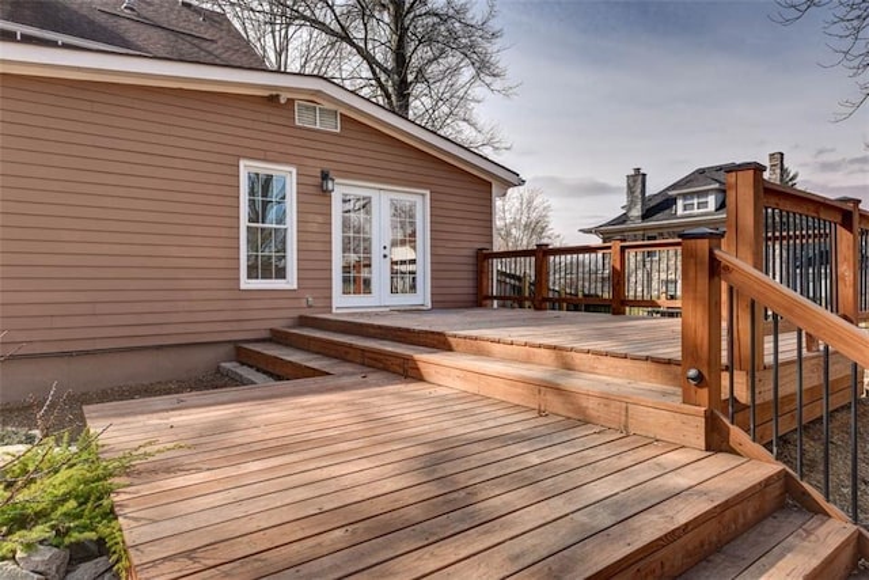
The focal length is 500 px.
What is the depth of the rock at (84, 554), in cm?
180.4
